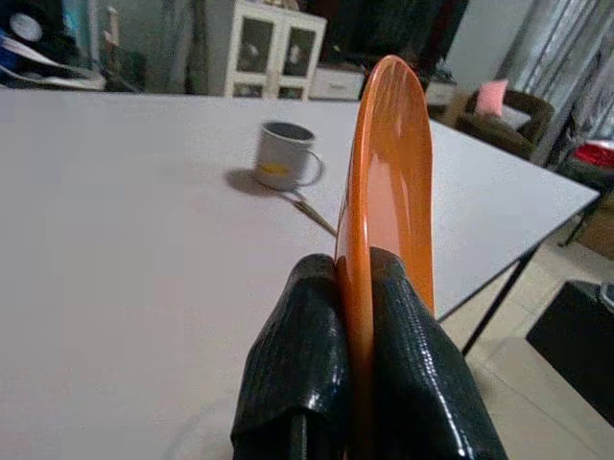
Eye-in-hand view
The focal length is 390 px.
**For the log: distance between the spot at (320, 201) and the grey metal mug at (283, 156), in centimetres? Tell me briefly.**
Around 8.5 centimetres, point to point.

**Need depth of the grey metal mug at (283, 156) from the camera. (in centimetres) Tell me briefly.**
Its depth is about 53.5 centimetres.

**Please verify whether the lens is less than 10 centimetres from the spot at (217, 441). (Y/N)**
N

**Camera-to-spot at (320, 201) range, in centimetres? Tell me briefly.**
56.4 centimetres.

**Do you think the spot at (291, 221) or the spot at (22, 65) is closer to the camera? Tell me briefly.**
The spot at (291, 221), it seems.

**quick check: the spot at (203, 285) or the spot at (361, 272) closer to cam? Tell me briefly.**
It looks like the spot at (361, 272) is nearer.

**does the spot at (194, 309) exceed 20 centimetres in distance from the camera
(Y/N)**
Y

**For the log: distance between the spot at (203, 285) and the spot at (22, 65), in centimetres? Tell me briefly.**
About 74.1 centimetres.

